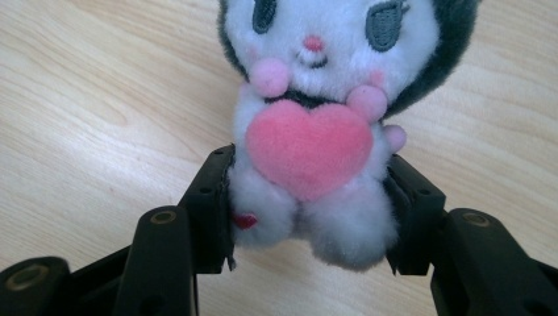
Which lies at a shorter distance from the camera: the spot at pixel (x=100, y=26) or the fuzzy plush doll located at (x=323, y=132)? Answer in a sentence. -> Of the fuzzy plush doll located at (x=323, y=132) and the spot at pixel (x=100, y=26), the one nearer the lens is the fuzzy plush doll located at (x=323, y=132).
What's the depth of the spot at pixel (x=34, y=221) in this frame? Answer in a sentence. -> In this image, the depth of the spot at pixel (x=34, y=221) is roughly 16.8 centimeters.
